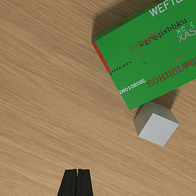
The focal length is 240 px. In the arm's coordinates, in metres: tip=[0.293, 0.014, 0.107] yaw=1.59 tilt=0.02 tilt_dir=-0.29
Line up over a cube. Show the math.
Cube: pixel (155, 123)
Where the gripper would land: (85, 80)
Error right in the image ≈ 0.078 m
Error up in the image ≈ -0.040 m
Image right, in the arm's axes = (cos(yaw), sin(yaw)) = (cos(1.59), sin(1.59)) = (-0.019, 1.000)
Image up, in the arm's axes = (-sin(yaw), cos(yaw)) = (-1.000, -0.019)
Move = error right × image right + error up × image up = 0.078 × (-0.019, 1.000) + (-0.040) × (-1.000, -0.019) = (0.039, 0.079) m
New position = tip + move = (0.293, 0.014) + (0.039, 0.079) = (0.332, 0.093) m
Length of the move = √(0.039² + 0.079²) = 0.088 m
Lined up before moving (within 0.02 m)? 0.088 ≥ 0.02, so no
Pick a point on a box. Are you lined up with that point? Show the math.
Box: pixel (161, 48)
Where the gripper would land: (85, 80)
Error right in the image ≈ 0.079 m
Error up in the image ≈ 0.042 m
Image right, in the arm's axes = (cos(yaw), sin(yaw)) = (cos(1.59), sin(1.59)) = (-0.019, 1.000)
Image up, in the arm's axes = (-sin(yaw), cos(yaw)) = (-1.000, -0.019)
Move = error right × image right + error up × image up = 0.079 × (-0.019, 1.000) + 0.042 × (-1.000, -0.019) = (-0.044, 0.078) m
New position = tip + move = (0.293, 0.014) + (-0.044, 0.078) = (0.249, 0.092) m
Length of the move = √((-0.044)² + 0.078²) = 0.090 m
Lined up (within 0.02 m)? 0.090 ≥ 0.02, so no
